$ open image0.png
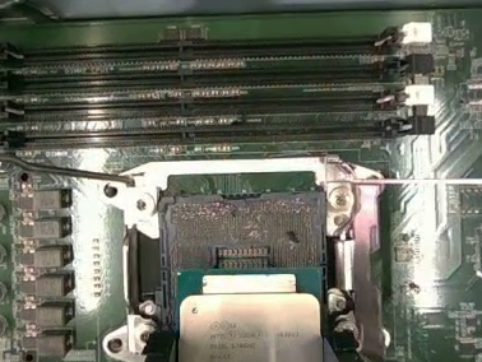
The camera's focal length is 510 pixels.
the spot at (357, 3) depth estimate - 0.178 m
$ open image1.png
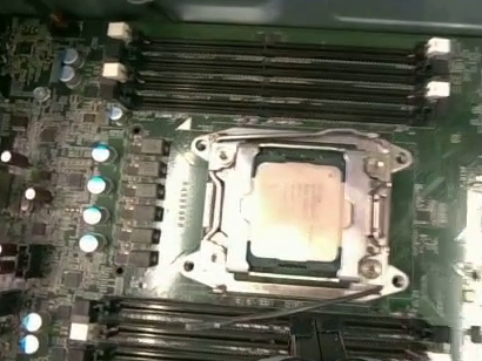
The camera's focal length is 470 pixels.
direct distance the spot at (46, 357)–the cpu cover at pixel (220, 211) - 0.101 m
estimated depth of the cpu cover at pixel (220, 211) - 0.214 m
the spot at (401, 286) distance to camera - 0.204 m
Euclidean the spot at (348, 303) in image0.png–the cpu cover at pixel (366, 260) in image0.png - 0.017 m
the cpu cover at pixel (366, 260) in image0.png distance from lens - 0.176 m
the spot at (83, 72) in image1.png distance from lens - 0.235 m
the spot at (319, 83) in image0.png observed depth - 0.181 m
